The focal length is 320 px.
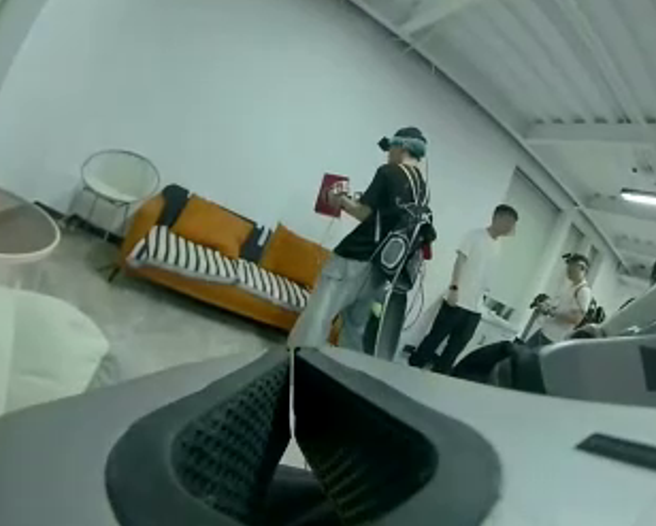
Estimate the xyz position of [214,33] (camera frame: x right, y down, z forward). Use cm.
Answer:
(-85.2, -173.0, 193.3)

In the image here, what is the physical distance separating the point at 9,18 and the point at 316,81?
214.7cm

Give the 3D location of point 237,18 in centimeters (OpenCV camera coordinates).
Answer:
(-67.9, -188.0, 195.5)

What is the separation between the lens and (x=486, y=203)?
136.10 inches

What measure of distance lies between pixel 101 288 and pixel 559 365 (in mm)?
2060

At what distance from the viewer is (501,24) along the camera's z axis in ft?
6.33

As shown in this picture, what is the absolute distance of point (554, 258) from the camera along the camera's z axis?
13.946 ft

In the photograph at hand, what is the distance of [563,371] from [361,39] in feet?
9.88

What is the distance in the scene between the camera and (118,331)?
56.79 inches

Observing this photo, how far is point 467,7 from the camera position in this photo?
6.289 feet

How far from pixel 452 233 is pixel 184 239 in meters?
2.66

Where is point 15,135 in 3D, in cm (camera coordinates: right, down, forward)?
(-163.3, -58.7, 113.7)

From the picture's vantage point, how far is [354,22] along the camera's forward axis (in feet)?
7.54

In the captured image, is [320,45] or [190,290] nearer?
[190,290]

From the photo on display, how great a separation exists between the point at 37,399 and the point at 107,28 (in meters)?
2.21

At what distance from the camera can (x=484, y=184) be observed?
11.039 ft

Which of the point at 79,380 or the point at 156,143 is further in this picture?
the point at 156,143

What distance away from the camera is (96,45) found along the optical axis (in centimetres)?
146.2

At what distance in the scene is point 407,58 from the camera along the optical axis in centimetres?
258.5

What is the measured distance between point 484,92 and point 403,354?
279.4 centimetres

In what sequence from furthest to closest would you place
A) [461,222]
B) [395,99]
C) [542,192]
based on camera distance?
[542,192] > [461,222] > [395,99]

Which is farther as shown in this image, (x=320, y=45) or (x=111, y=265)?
(x=320, y=45)

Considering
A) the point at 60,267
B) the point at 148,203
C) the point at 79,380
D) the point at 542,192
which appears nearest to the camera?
the point at 79,380
